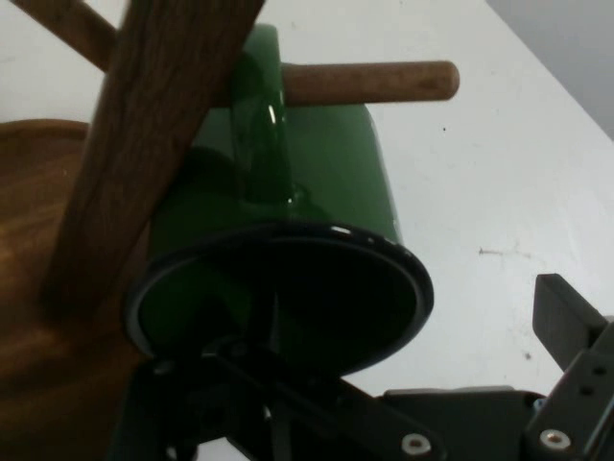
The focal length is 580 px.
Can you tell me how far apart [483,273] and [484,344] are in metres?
0.048

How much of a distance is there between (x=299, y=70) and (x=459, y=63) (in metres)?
0.349

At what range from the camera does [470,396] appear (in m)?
0.113

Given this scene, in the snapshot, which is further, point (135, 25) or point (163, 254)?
point (163, 254)

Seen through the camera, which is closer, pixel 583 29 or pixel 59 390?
pixel 59 390

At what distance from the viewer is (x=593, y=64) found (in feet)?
1.891

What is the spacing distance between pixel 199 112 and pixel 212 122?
0.094 ft

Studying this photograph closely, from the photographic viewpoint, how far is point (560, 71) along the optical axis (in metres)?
0.588

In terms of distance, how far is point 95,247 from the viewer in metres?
0.194

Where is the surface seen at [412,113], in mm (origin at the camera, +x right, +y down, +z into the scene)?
(72, -80, 403)

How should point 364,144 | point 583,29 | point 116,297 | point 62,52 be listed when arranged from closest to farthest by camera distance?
point 364,144, point 116,297, point 62,52, point 583,29

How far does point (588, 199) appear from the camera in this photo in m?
0.470

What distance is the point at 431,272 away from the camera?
0.341 metres

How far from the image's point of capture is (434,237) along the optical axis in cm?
35.6

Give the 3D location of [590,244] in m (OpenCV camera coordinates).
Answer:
(0.213, 0.011, 0.442)

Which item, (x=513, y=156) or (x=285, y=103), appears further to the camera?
(x=513, y=156)

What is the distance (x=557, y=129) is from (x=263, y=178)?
42.2 centimetres

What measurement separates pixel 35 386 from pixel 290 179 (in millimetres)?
131

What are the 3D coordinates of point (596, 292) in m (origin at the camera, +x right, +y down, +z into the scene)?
(0.206, 0.045, 0.417)

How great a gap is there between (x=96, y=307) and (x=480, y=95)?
1.126 ft

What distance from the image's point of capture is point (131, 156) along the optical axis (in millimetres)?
156

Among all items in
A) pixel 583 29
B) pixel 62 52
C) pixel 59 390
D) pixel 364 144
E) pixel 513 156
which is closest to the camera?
pixel 364 144

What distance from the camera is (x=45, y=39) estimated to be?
28.7cm
